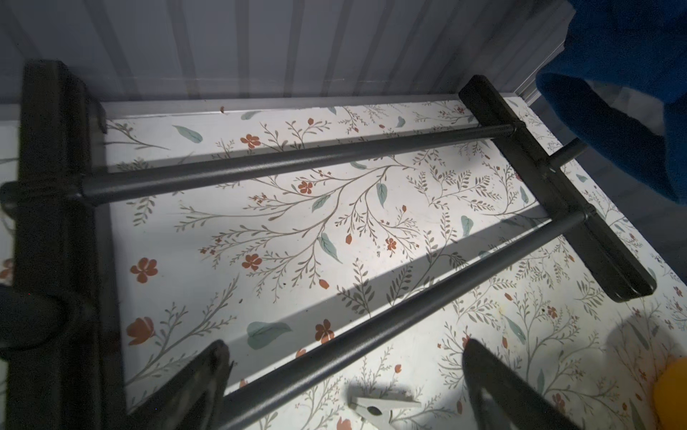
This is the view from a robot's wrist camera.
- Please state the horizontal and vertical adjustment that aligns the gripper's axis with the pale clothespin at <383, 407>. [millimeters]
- Move 30 mm right and 110 mm down.
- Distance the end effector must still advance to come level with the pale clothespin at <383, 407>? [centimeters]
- It's 3.6 cm.
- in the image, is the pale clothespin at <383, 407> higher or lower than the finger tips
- In the image, the pale clothespin at <383, 407> appears lower than the finger tips.
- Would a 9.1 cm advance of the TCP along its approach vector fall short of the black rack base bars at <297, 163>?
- yes
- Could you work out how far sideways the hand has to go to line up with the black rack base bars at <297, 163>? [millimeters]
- About 43 mm left, I think.
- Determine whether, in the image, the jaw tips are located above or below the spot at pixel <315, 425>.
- In the image, the jaw tips are above the spot at pixel <315, 425>.
